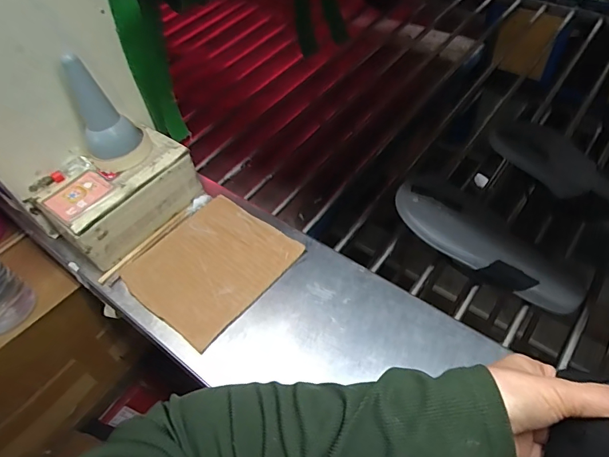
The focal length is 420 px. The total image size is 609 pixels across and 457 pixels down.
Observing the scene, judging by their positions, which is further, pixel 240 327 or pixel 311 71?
pixel 311 71

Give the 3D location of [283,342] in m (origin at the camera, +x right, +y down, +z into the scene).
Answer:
(-0.025, 0.136, 0.506)

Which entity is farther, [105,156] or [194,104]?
[194,104]

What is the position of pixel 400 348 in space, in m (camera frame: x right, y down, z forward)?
(0.112, 0.139, 0.492)

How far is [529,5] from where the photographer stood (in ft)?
3.422

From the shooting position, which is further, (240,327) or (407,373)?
(240,327)

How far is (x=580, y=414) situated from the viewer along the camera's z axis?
24.6 cm

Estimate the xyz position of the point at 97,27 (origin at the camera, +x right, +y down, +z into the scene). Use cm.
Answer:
(-27.1, -26.2, 55.3)

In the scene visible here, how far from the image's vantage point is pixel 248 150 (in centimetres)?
87.6

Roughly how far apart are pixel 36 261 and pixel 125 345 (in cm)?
23.0

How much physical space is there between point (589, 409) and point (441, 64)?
2.900 feet

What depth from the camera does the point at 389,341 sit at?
49.9 centimetres

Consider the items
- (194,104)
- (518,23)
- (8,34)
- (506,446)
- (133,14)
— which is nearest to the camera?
(506,446)

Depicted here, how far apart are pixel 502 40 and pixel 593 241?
0.713 m

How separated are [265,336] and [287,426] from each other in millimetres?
238

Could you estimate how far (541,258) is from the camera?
0.556 m

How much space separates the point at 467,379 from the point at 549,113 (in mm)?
1179

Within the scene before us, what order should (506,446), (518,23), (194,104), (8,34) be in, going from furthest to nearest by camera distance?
(518,23)
(194,104)
(8,34)
(506,446)

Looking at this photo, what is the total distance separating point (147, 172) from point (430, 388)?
18.78 inches

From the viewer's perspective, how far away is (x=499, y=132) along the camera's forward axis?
63.6cm

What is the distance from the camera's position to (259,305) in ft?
1.786

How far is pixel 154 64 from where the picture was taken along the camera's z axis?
66.8cm

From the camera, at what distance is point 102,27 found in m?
0.563
